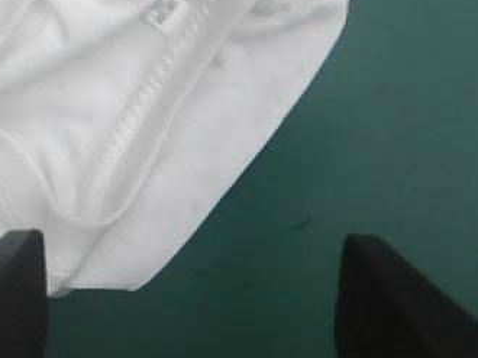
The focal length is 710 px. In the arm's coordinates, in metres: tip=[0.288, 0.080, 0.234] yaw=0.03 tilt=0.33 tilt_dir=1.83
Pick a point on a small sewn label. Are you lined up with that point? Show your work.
Small sewn label: pixel (167, 12)
Spot straight below the gripper: (216, 167)
Gap right in the image ≈ -0.019 m
Gap up in the image ≈ 0.058 m
Image right, in the arm's axes = (cos(yaw), sin(yaw)) = (cos(0.03), sin(0.03)) = (1.000, 0.030)
Image up, in the arm's axes = (-sin(yaw), cos(yaw)) = (-0.030, 1.000)
Move = gap right × image right + gap up × image up = -0.019 × (1.000, 0.030) + 0.058 × (-0.030, 1.000) = (-0.021, 0.057) m
New position = tip + move = (0.288, 0.080) + (-0.021, 0.057) = (0.267, 0.137) m
Distance to move = √((-0.021)² + 0.057²) = 0.061 m
Lined up (within 0.02 m)? 0.061 ≥ 0.02, so no
